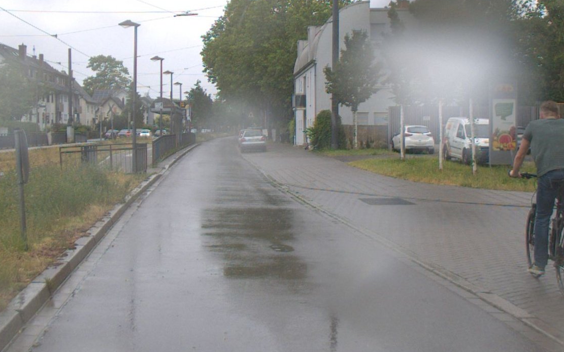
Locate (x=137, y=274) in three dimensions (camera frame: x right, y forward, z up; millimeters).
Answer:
(-1500, 8519, -979)

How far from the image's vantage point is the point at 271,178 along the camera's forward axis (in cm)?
2633

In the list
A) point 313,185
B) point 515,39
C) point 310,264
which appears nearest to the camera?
point 310,264

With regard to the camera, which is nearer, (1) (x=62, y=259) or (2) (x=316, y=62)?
(1) (x=62, y=259)

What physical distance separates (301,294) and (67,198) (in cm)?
638

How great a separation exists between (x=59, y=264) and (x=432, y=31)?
21.2 metres

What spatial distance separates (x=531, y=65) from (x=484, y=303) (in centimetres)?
4463

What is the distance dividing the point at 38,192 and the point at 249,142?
42.6m

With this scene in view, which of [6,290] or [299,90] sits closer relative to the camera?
[6,290]

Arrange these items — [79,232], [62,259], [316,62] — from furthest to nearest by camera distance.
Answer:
[316,62], [79,232], [62,259]

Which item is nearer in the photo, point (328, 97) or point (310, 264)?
point (310, 264)

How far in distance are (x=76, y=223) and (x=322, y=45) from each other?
1713 inches

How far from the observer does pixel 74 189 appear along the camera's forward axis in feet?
42.7

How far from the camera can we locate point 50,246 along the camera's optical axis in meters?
9.50

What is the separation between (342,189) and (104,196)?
7.74m

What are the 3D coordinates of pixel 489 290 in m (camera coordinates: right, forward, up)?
(1.94, 7.93, -1.02)

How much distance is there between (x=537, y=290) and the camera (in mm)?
7787

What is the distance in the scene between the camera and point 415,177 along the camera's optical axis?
23.6m

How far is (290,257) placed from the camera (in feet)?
32.2

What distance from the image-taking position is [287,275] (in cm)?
847

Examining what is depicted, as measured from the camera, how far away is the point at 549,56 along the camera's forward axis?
51246 mm

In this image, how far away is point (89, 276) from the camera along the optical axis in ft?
27.4

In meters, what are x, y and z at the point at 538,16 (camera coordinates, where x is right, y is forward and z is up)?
(14.54, 47.20, 8.65)
